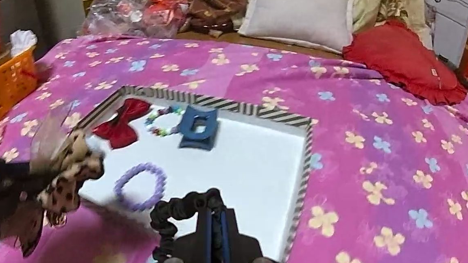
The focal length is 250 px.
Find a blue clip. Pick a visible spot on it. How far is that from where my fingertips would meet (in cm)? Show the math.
Where the fingertips would meet: at (213, 219), depth ≈ 12.9 cm
Blue clip: at (194, 118), depth ≈ 35.5 cm
Forward = object depth - fingertip depth = 35.5 - 12.9 = 22.6 cm
Right of the fingertips ≈ -2.5 cm
Down from the fingertips ≈ -8.4 cm
Distance = √(forward² + right² + down²) = √(22.6² + (-2.5)² + (-8.4)²) = 24.2 cm
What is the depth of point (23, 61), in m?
0.464
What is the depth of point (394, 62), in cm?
51.6
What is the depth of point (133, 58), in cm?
61.5
